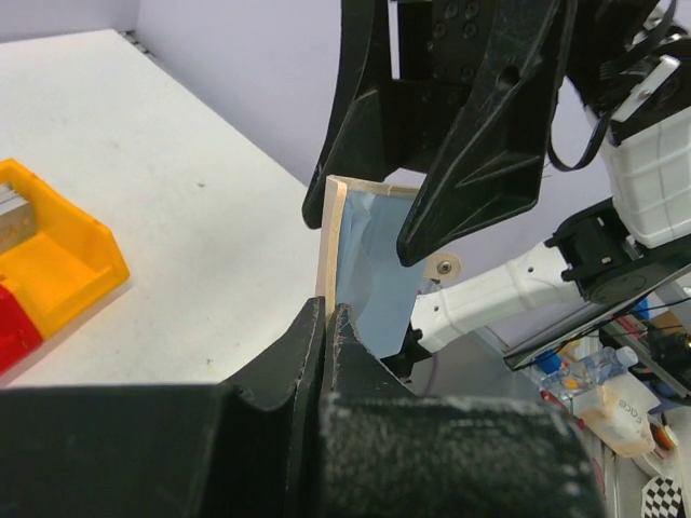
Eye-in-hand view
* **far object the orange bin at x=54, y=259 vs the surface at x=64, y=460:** the orange bin at x=54, y=259
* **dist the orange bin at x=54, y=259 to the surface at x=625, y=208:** 25 inches
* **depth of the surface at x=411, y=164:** 9 inches
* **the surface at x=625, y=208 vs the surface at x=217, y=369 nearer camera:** the surface at x=625, y=208
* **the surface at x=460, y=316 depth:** 20 inches
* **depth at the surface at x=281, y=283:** 27 inches
